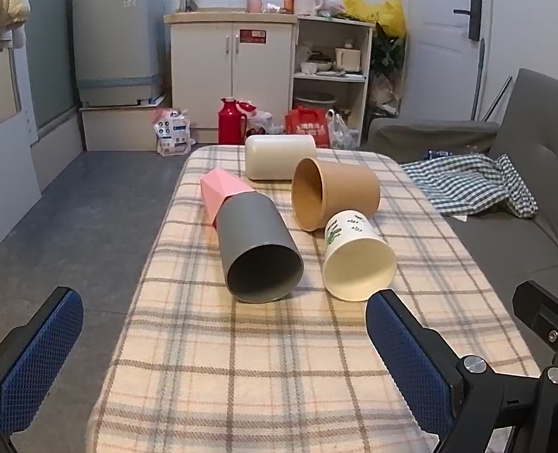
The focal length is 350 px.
Depth to the spot at 223,246, please. (in m) 0.3 m
Who's closer to the camera, the spot at 33,67 or the spot at 86,410? the spot at 86,410
What's the range from the camera to the spot at 474,121? (in m) 1.2 m
Quick one: depth of the spot at 143,83? (in m) 1.7 m
How far does the spot at 156,66 lie from the point of view of this shot? (in m) 1.8 m
